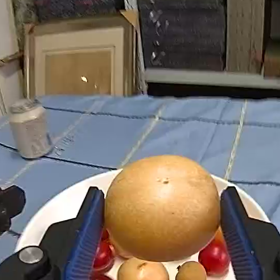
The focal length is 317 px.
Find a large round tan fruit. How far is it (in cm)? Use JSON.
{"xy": [162, 208], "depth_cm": 10.8}
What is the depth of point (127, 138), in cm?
55.5
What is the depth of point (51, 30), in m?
1.509
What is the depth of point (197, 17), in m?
1.341
